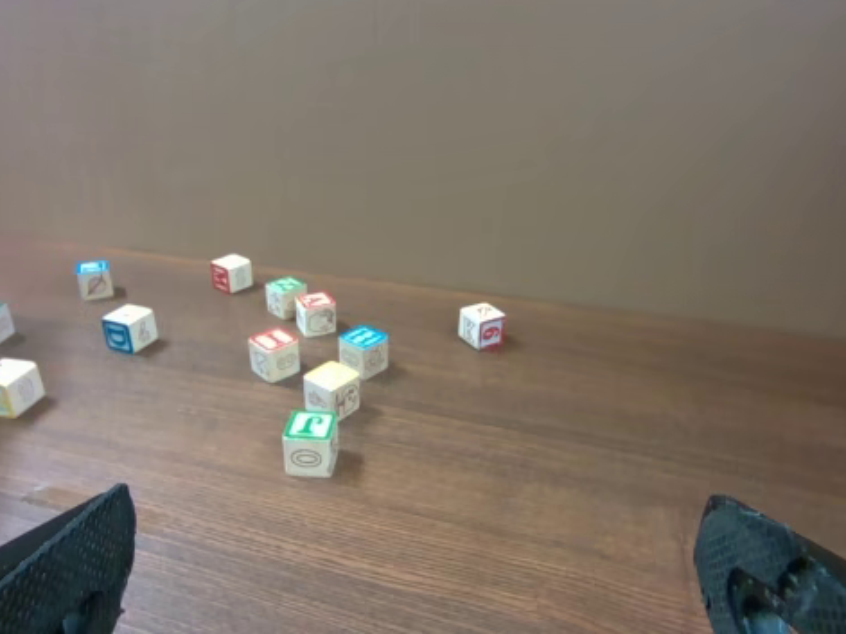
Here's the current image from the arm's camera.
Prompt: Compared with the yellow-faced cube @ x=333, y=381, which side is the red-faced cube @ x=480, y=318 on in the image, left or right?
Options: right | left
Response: right

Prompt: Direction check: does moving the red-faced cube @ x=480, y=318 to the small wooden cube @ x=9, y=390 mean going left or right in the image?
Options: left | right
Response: left

